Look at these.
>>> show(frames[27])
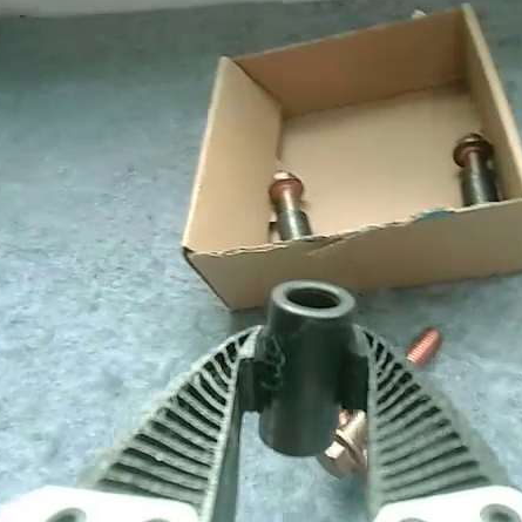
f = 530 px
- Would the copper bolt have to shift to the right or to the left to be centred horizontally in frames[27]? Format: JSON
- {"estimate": "left"}
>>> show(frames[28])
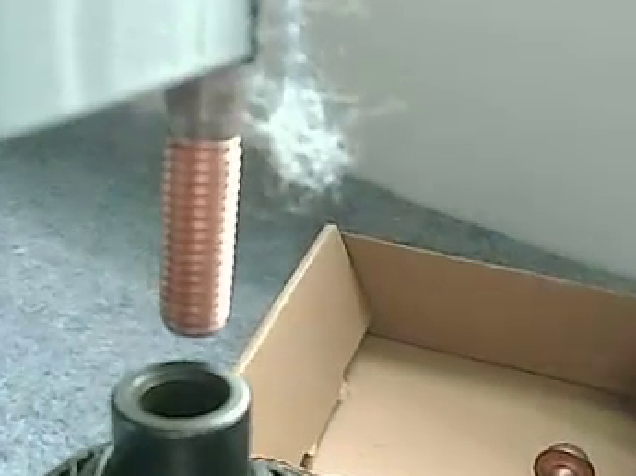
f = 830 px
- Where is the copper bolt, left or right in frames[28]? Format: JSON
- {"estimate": "left"}
